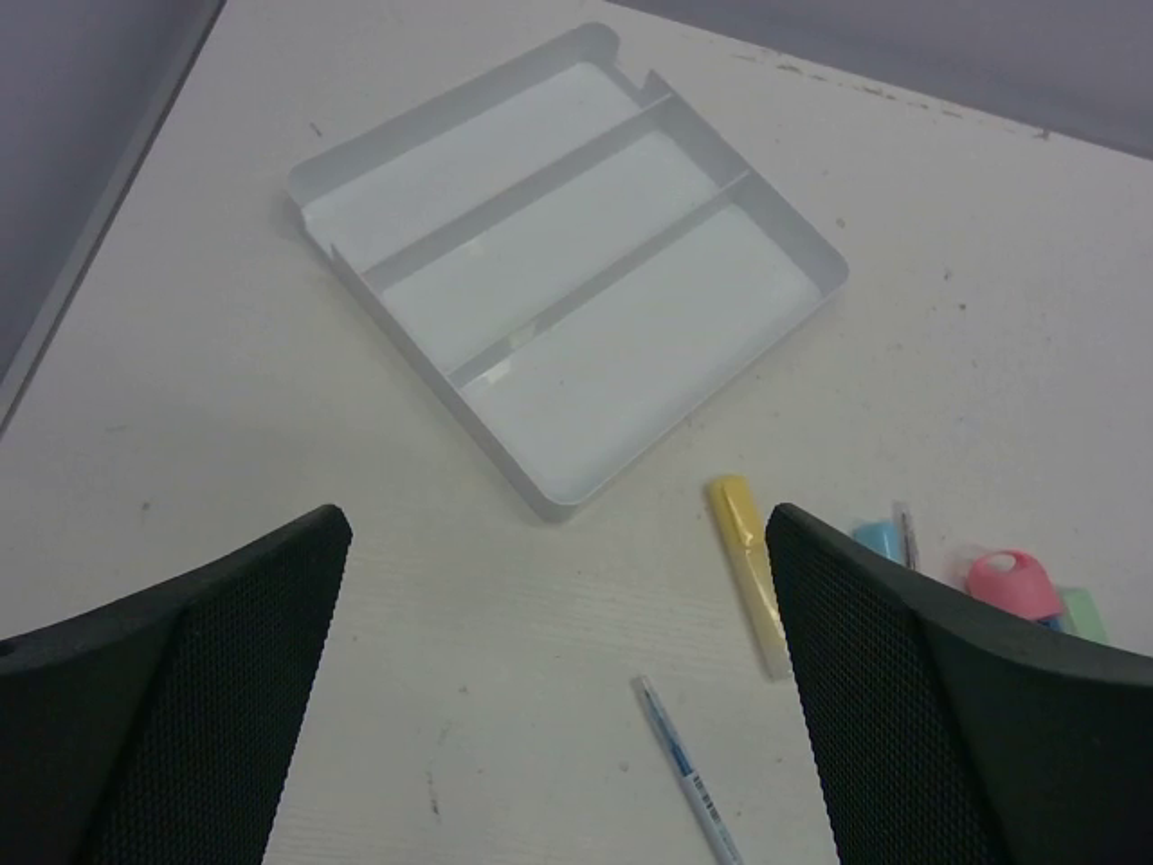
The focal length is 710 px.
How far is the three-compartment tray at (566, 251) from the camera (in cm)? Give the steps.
Actual span ≈ 26.3 cm
Edge pixels: (447, 94), (700, 401)
Span in the image = √((700 - 447)² + (401 - 94)²) = 398 px
Distance from the camera = focal length × actual span / span in the image = 710 × 26.3 / 398 = 46.9 cm
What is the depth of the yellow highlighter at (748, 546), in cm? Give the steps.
Actual span ≈ 11.5 cm
Edge pixels: (725, 476), (790, 671)
Span in the image = √((790 - 725)² + (671 - 476)²) = 206 px
Distance from the camera = focal length × actual span / span in the image = 710 × 11.5 / 206 = 39.6 cm
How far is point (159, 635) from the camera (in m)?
0.085
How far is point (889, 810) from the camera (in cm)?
9.4
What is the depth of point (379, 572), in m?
0.374
